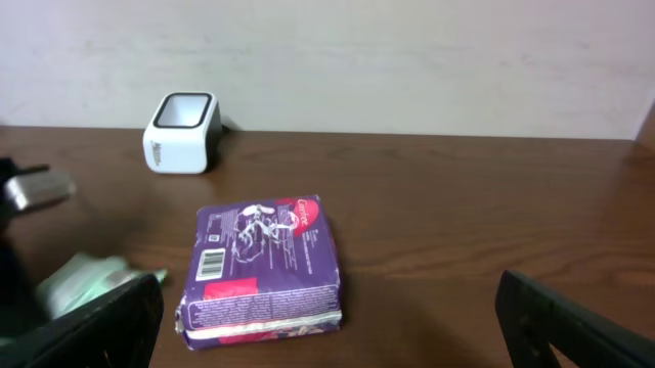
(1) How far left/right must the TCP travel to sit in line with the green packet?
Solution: left 19.2 cm
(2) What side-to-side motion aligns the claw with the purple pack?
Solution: left 4.3 cm
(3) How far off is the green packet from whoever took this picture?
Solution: 26.7 cm
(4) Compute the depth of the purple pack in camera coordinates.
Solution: 22.5 cm
